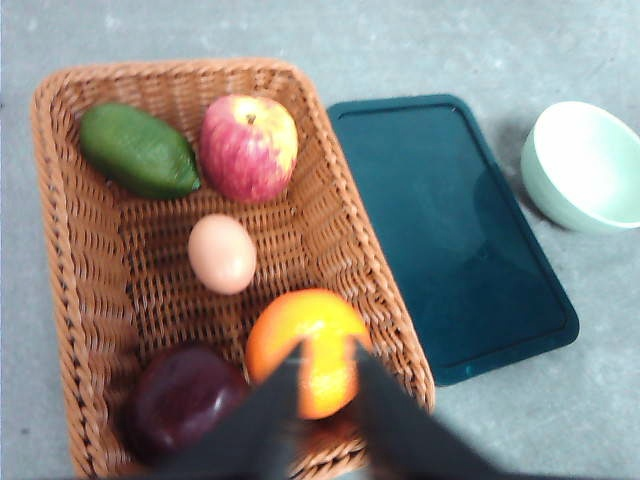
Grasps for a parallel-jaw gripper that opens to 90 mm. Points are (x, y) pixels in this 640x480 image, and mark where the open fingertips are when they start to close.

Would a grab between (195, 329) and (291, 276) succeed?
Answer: No

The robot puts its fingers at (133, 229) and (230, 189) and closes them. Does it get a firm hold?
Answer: No

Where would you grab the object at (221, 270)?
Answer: [[176, 280], [262, 249]]

